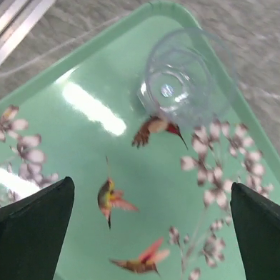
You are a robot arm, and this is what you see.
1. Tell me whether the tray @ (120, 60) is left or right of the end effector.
left
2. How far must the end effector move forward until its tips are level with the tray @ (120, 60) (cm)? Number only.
19.5
